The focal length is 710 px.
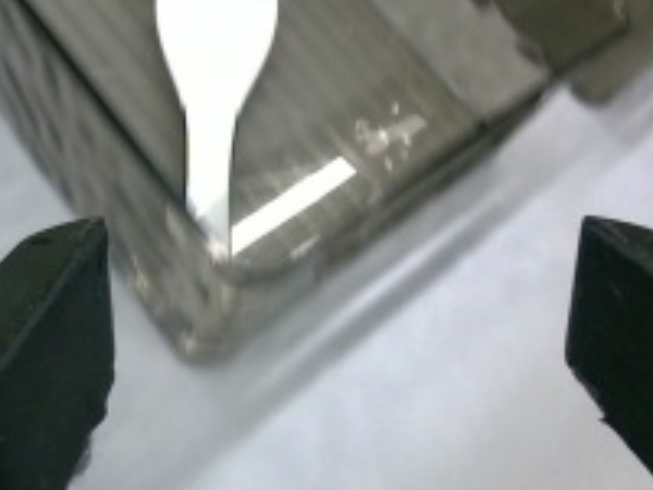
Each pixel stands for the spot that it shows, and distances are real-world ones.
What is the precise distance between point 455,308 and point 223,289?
0.373 ft

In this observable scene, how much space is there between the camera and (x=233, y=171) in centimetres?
23.7

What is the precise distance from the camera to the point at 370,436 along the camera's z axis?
0.715 feet

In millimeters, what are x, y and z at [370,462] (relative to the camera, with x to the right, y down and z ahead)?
(13, 64, 215)

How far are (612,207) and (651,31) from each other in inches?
2.67

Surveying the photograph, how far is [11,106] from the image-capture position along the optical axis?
8.07 inches

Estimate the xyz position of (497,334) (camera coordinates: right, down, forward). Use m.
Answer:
(0.058, 0.030, 0.245)

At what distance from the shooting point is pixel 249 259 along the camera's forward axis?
0.226 metres

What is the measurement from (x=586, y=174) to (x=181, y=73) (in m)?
0.164

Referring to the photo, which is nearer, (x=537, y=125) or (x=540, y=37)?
(x=540, y=37)

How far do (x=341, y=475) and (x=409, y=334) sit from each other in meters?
0.051

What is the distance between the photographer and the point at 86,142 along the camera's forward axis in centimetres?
16.9

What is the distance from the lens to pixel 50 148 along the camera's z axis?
0.649ft

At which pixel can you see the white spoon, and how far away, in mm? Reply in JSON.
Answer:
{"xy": [210, 31], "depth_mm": 237}

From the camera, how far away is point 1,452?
0.217ft

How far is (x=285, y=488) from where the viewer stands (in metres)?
0.204

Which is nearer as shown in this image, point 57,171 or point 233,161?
point 57,171

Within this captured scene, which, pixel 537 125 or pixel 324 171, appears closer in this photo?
pixel 324 171
